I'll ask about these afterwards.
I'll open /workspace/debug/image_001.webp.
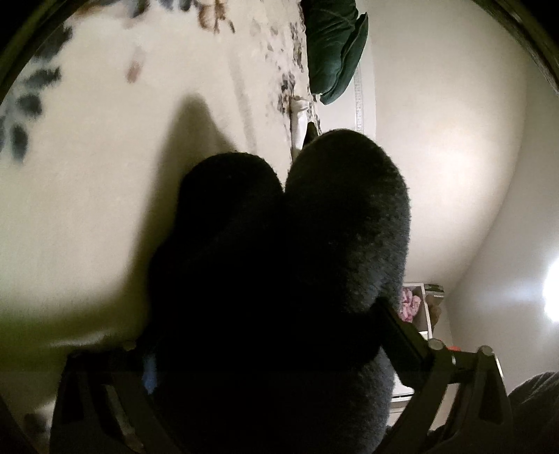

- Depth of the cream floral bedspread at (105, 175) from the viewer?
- 0.048 m
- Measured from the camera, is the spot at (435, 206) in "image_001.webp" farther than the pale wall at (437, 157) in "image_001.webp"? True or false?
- True
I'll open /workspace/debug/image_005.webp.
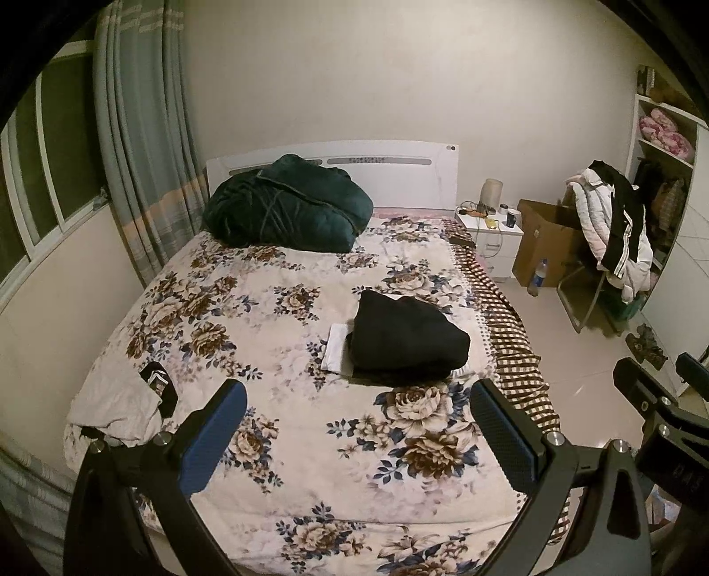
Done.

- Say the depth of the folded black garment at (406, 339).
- 0.709 m
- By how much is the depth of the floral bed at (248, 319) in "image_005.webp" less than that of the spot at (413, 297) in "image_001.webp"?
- 1.667 m
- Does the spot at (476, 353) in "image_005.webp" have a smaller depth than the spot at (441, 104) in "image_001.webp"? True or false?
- True
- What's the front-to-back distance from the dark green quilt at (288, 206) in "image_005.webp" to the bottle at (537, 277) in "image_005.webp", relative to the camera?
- 0.358 m
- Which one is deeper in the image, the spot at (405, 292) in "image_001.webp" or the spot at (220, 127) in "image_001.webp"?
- The spot at (405, 292) in "image_001.webp"
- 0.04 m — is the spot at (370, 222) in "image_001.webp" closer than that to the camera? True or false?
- False
